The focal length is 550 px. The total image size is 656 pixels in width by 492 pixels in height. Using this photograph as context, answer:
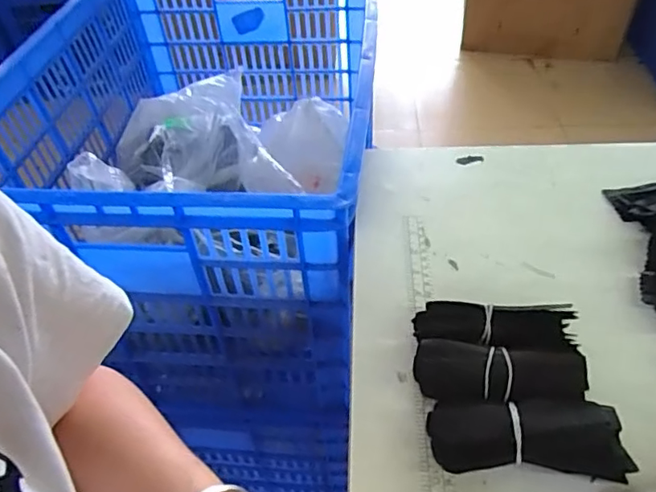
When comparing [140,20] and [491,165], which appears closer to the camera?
[491,165]

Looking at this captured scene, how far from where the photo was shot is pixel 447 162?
62.7cm

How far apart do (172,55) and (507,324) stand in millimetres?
986

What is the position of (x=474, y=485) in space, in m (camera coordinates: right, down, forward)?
(0.097, 0.158, 0.363)

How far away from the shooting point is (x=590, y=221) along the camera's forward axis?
0.528 metres

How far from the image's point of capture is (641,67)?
2.292 meters

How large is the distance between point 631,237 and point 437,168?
0.209 m

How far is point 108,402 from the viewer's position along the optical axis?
36.1cm

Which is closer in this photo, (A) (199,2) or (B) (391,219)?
(B) (391,219)

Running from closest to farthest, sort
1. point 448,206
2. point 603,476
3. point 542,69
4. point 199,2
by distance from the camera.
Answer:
point 603,476
point 448,206
point 199,2
point 542,69

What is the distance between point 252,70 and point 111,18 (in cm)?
28.4

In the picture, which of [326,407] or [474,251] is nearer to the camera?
[474,251]

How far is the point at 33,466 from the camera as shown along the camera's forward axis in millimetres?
255

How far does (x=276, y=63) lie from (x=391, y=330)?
85.9 centimetres

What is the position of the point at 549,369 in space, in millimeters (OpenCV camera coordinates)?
(156, 87, 387)

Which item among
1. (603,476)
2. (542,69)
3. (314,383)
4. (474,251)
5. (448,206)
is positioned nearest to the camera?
(603,476)

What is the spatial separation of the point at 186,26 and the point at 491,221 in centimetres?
83.6

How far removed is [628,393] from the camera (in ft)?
1.320

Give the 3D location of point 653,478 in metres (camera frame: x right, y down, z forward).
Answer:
(0.208, 0.149, 0.350)

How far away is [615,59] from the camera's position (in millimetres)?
2372

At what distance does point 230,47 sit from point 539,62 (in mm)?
1791

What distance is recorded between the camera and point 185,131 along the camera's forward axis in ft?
3.037

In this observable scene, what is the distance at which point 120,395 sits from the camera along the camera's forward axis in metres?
0.377
